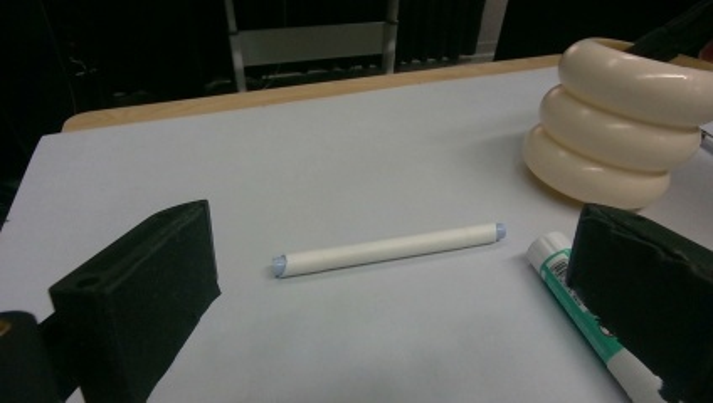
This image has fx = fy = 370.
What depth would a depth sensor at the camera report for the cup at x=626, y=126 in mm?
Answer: 225 mm.
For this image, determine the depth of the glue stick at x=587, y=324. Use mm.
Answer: 178 mm.
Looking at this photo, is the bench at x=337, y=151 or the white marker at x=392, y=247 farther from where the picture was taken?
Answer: The bench.
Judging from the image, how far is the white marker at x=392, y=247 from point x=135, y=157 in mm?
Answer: 234 mm.
